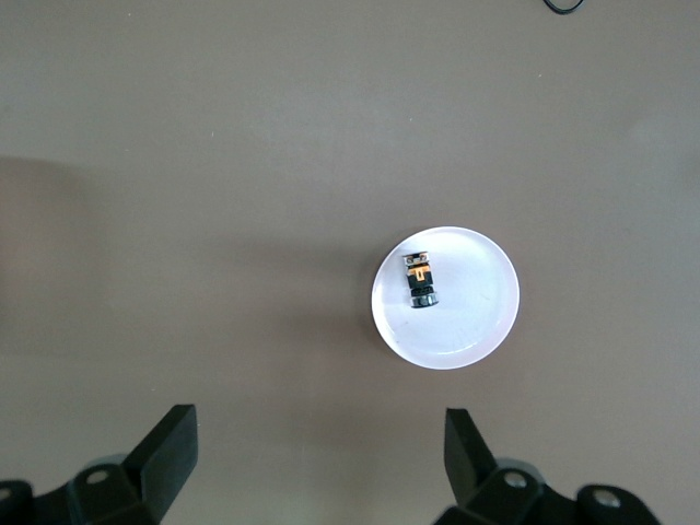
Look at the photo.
(1) Roughly how far is the orange switch @ (420, 282) from the surface at (340, 164) in the actual scene?
Solution: Around 174 mm.
(2) So how far away from us is the orange switch @ (420, 282) in this picture?
Solution: Around 505 mm.
(3) what is distance of the plate @ (473, 312) to the camera
Solution: Around 548 mm.
(4) How far is the plate @ (473, 312) to the surface at (470, 30)?
Solution: Around 341 mm.
(5) Determine whether the surface at (340, 164) is located at a distance greater than 200 mm from the camera. Write 1 for yes and 0 for no.
Solution: 1
(6) I'd like the distance from the camera to the surface at (240, 330).
Solution: Around 560 mm.
(7) How far is the surface at (88, 102) from me, looking through this camera?
Solution: Around 507 mm.
